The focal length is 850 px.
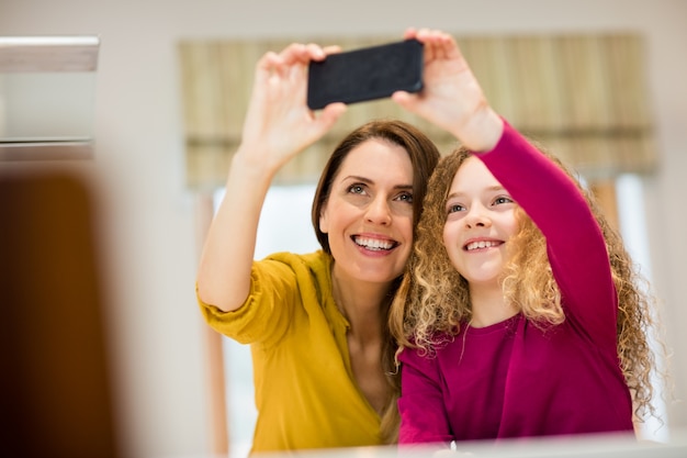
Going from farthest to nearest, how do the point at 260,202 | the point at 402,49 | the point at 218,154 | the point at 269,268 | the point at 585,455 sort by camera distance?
the point at 218,154
the point at 269,268
the point at 260,202
the point at 402,49
the point at 585,455

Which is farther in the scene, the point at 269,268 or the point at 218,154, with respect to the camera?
the point at 218,154

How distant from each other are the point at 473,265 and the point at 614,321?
0.66 ft

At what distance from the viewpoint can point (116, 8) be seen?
338cm

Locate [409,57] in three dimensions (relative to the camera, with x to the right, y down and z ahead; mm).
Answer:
(68, -175, 871)

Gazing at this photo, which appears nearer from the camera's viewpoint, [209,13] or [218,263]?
[218,263]

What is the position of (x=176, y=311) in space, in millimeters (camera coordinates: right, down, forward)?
(-640, 315, 3248)

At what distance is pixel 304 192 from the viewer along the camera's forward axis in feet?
11.2

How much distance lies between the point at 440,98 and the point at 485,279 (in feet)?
1.08

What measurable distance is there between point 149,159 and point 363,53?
2542 millimetres

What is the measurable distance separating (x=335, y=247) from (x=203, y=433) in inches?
82.6

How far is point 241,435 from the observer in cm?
321

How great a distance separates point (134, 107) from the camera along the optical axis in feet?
10.9

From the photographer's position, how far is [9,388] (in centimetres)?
42

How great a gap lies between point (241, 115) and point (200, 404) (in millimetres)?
1119

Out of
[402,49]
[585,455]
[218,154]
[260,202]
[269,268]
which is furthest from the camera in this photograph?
[218,154]

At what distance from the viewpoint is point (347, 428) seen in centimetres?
127

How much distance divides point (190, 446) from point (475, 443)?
229cm

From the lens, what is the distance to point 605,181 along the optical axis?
11.8 ft

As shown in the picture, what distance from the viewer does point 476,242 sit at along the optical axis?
1165 millimetres

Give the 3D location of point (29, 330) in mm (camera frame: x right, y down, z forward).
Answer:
(-149, 48, 402)

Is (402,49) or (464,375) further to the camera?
(464,375)

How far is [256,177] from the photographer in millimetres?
1028
